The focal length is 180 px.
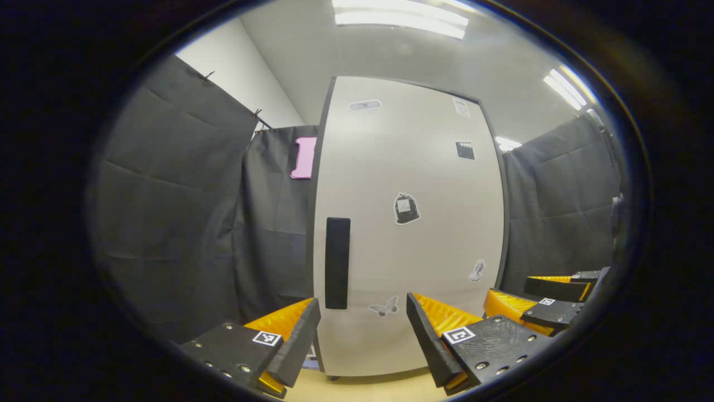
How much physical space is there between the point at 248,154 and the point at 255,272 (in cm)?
88.5

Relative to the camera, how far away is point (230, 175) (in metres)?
0.900

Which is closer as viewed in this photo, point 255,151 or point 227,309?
point 227,309

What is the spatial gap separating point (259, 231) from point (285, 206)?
0.225 metres

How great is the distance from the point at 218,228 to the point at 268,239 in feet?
1.004

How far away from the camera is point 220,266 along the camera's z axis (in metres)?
0.693

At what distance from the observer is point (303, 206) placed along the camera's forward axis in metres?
0.969

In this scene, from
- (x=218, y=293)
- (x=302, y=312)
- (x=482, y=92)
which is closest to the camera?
(x=302, y=312)

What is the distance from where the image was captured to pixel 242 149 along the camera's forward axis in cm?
102.9

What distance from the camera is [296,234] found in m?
0.905

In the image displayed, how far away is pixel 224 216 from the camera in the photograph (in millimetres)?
815

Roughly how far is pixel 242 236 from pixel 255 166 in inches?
20.65

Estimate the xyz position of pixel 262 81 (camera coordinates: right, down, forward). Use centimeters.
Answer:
(-106.5, -157.7, 135.1)

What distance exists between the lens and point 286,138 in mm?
1145

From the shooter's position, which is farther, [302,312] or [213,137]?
[213,137]

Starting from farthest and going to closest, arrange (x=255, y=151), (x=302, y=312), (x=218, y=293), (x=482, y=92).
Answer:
1. (x=482, y=92)
2. (x=255, y=151)
3. (x=218, y=293)
4. (x=302, y=312)

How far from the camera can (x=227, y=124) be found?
0.836 metres

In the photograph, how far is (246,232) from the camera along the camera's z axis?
34.43 inches

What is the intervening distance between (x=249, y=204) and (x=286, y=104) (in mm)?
2037

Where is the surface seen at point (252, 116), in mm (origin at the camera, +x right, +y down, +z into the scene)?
(-839, -799, 1103)

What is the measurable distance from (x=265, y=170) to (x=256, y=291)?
848 millimetres

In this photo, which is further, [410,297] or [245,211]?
[245,211]

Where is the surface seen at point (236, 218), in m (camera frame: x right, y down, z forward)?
(-0.715, 0.101, 0.890)
